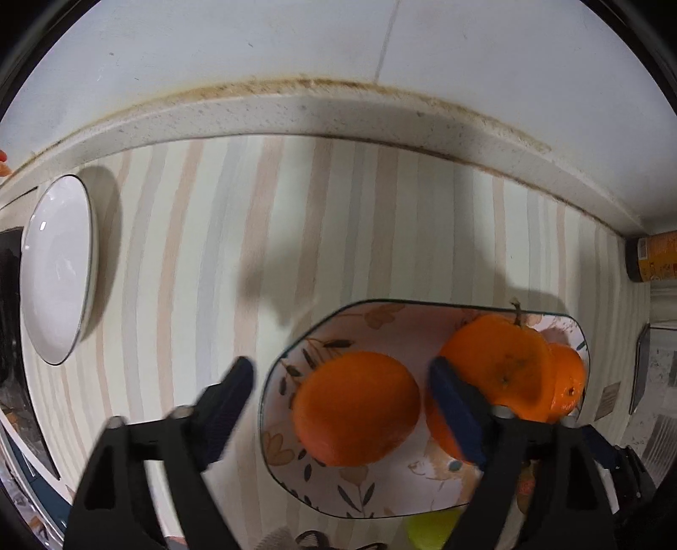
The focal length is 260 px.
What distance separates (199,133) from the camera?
14.9 centimetres

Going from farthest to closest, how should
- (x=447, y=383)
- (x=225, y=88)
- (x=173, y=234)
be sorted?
(x=173, y=234), (x=225, y=88), (x=447, y=383)

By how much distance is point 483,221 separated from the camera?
168 mm

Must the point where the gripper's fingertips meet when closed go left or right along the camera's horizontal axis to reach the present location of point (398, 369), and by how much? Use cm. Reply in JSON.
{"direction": "right", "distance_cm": 2.6}

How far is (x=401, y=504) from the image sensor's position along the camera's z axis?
0.137 m

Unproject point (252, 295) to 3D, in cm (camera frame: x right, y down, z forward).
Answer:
(-5.5, 0.5, 15.6)

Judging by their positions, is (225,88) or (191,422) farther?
(225,88)

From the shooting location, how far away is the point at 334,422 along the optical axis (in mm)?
97

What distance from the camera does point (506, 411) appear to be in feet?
0.221

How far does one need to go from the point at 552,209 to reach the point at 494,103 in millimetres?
128

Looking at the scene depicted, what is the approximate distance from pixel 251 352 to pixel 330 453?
8.4cm

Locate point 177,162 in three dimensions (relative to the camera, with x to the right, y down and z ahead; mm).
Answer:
(-125, -96, 154)

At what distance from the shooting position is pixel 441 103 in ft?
0.406

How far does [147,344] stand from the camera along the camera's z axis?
14.9cm

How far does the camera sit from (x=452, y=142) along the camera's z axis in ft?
0.492

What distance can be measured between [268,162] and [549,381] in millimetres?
211

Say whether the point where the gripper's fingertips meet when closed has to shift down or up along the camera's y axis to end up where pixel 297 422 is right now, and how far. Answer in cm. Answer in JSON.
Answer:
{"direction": "down", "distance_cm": 2.5}

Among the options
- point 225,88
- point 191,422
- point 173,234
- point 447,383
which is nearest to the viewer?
point 191,422

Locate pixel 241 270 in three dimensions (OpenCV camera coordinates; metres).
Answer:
(-0.062, -0.011, 0.156)

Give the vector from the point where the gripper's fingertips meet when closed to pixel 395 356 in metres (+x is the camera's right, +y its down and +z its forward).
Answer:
(0.034, 0.007, 0.022)

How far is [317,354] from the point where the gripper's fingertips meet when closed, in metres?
0.015

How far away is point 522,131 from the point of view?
126mm

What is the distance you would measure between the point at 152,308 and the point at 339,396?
5.81 inches

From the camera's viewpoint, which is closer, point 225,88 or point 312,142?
point 225,88

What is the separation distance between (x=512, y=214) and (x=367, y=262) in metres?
0.129

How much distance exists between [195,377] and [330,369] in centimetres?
11.1

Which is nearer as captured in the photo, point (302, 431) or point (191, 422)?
point (191, 422)
